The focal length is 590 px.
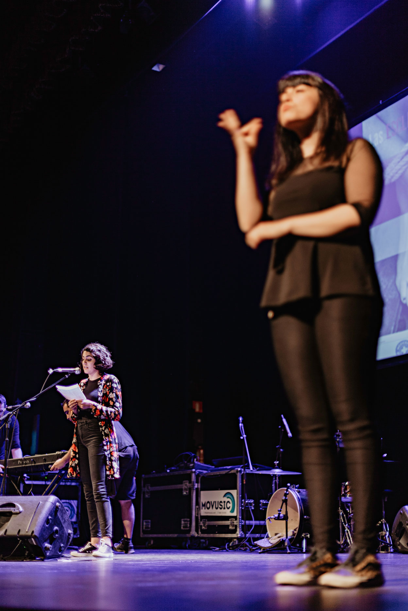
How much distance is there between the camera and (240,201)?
4.99 ft

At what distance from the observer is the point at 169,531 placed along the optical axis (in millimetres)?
6723

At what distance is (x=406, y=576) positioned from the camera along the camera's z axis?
160 cm

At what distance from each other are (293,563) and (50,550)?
1.70 meters

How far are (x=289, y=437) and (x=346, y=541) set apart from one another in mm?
1286

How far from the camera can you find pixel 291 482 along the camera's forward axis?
21.1ft

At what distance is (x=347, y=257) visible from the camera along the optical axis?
1.39 metres

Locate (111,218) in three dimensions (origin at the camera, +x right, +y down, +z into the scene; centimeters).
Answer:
(-120, -113, 764)

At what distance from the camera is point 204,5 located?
213 inches

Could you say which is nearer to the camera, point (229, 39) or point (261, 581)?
point (261, 581)

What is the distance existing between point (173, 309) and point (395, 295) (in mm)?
3384

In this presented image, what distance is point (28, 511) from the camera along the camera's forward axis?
143 inches

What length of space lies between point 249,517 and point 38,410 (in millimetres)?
2799

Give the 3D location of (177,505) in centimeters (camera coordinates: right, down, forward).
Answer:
(-31, 230, 671)

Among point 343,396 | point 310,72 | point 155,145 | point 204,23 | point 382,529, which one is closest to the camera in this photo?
point 343,396

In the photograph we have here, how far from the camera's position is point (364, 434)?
1.33 meters

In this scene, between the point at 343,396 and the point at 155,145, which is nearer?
the point at 343,396

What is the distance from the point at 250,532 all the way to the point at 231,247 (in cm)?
364

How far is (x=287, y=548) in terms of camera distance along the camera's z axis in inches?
197

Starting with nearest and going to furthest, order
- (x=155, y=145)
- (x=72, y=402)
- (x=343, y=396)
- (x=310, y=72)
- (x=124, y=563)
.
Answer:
(x=343, y=396) → (x=310, y=72) → (x=124, y=563) → (x=72, y=402) → (x=155, y=145)

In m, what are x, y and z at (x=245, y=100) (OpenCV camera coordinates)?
(0.50, -2.52, 7.19)

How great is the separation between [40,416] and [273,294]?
6.06 meters

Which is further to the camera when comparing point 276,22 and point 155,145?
point 155,145
